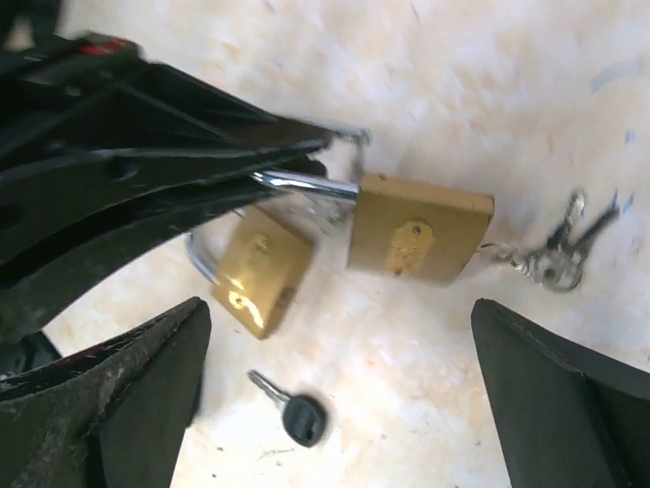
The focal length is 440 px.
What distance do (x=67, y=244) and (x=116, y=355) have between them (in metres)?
0.058

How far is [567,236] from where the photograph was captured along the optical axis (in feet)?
0.609

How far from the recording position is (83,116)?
145 millimetres

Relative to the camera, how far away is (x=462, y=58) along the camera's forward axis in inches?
8.41

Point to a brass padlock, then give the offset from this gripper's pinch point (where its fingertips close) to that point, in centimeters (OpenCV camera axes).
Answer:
[418,229], offset (2.9, -2.7, 1.7)

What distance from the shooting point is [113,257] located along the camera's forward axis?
0.152 m

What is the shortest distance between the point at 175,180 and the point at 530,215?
0.494 ft

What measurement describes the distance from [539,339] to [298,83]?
0.714 feet

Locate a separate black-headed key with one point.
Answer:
(297, 412)

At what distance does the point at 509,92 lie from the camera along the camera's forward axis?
201mm

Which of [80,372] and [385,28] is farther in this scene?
[385,28]

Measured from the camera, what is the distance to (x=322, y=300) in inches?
10.08

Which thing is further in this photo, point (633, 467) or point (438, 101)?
point (438, 101)

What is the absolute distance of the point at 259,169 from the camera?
166 millimetres

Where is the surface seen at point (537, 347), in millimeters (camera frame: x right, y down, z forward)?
(49, 24, 97)

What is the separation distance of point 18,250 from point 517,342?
13.3cm

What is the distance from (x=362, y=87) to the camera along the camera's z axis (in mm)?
245

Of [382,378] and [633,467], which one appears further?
[382,378]

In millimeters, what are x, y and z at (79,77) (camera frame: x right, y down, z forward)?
(-79, -54, 148)
